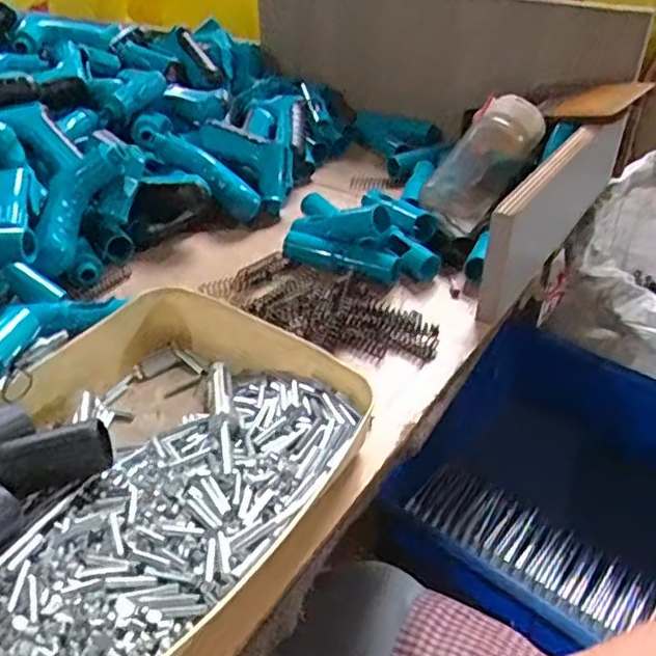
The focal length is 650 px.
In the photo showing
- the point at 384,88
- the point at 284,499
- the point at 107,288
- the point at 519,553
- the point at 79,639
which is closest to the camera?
the point at 79,639

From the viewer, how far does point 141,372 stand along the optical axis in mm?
518

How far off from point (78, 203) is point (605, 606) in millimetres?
649

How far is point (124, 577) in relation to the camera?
0.34 metres

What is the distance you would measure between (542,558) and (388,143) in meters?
0.55

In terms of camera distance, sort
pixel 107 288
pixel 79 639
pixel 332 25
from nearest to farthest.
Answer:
1. pixel 79 639
2. pixel 107 288
3. pixel 332 25

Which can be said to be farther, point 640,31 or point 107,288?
point 640,31

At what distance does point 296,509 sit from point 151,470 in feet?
0.33

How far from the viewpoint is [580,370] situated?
766 mm

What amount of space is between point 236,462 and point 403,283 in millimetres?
301

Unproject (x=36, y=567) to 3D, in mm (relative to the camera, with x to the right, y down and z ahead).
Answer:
(-155, 128, 348)

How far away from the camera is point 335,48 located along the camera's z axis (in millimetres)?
1115

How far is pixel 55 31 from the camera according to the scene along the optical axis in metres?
0.82

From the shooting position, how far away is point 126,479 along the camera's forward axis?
0.42 meters

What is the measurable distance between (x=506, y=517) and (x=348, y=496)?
0.39 meters

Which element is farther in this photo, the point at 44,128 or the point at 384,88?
the point at 384,88

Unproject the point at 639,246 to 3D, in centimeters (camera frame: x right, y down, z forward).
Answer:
(48.5, -12.7, 101.6)

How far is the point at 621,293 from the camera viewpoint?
706 mm

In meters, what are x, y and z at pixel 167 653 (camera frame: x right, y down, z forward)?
(-0.075, 0.152, 0.305)

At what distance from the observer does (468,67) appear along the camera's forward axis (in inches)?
39.37

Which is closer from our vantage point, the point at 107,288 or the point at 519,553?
the point at 107,288

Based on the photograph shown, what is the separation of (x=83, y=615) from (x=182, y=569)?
50mm

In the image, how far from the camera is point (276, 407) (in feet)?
1.50
